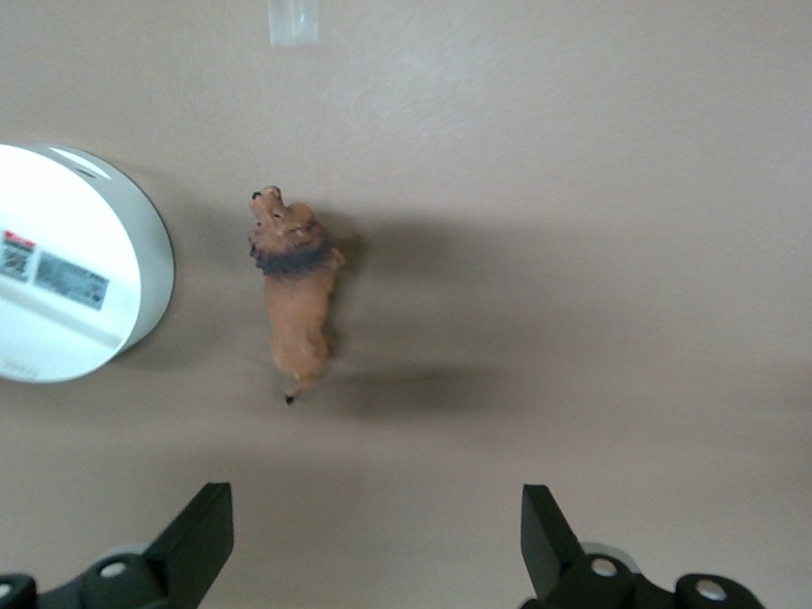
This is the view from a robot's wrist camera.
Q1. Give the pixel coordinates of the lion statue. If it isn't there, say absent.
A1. (297, 292)

